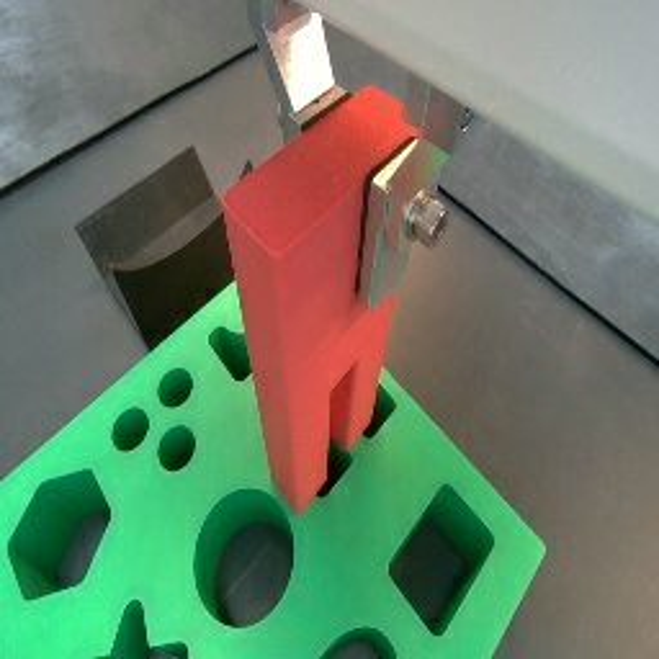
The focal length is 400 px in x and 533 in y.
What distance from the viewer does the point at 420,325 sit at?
1.111 feet

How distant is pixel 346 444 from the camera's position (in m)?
0.230

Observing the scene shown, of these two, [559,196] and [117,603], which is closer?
[117,603]

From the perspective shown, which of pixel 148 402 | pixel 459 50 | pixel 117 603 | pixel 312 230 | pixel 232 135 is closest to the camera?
pixel 459 50

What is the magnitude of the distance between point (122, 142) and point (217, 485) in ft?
1.158

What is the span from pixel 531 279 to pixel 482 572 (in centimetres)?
22.6

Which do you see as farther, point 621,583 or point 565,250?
point 565,250

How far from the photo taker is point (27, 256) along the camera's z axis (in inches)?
14.64

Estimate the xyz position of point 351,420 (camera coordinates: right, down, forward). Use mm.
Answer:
(15, 35, 211)

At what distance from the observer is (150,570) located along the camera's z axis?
0.209 m

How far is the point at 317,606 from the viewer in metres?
0.201

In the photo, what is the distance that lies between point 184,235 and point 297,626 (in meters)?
0.277

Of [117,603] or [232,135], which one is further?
[232,135]

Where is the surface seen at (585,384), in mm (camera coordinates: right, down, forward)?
(207, 31, 314)

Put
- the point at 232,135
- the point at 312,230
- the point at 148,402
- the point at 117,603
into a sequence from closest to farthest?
the point at 312,230
the point at 117,603
the point at 148,402
the point at 232,135

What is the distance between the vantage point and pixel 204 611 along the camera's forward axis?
200mm

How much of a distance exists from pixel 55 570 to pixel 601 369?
1.331 feet

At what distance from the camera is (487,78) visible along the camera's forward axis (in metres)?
0.067

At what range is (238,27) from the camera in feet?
1.688

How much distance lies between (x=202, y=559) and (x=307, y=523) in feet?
0.202

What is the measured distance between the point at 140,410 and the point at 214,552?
3.16 inches

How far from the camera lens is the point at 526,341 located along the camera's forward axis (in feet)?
1.088

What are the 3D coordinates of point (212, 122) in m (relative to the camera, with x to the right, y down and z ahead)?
(-0.126, -0.181, 0.462)
